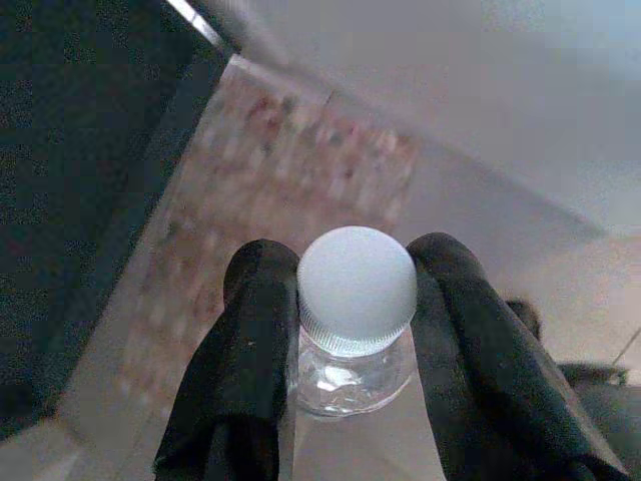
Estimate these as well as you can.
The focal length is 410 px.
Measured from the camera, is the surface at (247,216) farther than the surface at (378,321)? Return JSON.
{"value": true}
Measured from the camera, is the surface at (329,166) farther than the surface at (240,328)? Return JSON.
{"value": true}
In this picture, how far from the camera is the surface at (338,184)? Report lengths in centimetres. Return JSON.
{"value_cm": 70.1}
